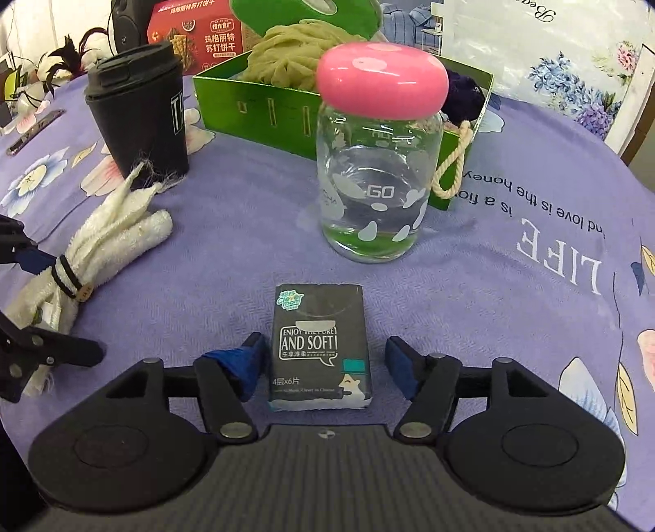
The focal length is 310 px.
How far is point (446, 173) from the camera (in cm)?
18.7
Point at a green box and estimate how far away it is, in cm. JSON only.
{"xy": [261, 111], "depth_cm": 24.6}
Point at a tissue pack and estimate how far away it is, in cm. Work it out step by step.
Position in the image: (321, 347)
Edges: (271, 347), (367, 347)
Size in the image = 367 − 271 = 96 px
Actual size ≈ 4.4 cm
Distance = focal length × actual size / size in the image = 310 × 4.4 / 96 = 14.2 cm
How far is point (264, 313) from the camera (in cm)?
16.9
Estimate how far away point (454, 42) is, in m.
0.33
